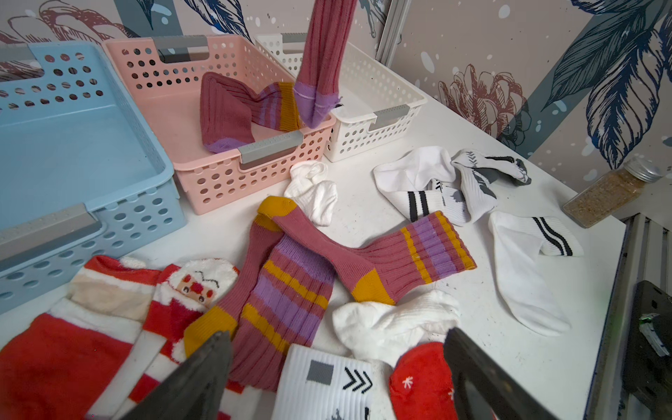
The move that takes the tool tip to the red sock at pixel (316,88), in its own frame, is 1.9 centimetres left, 7.8 centimetres up and 21.3 centimetres forward.
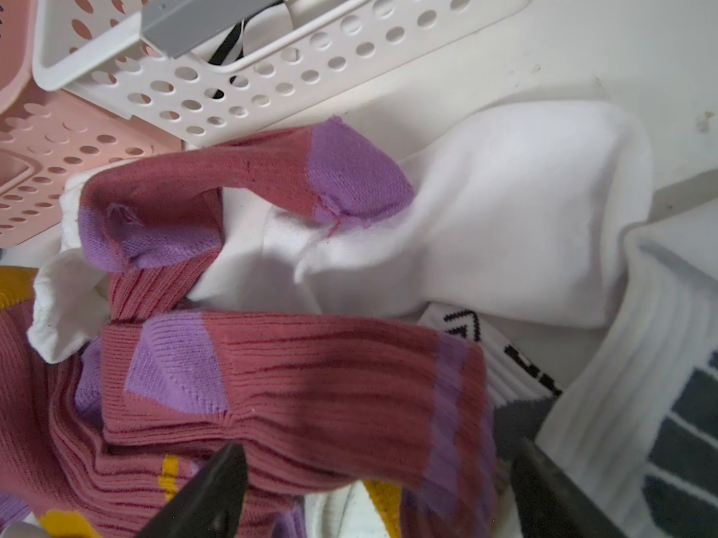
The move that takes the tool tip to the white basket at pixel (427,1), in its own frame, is 1.9 centimetres right, 11.4 centimetres up and 10.8 centimetres forward.
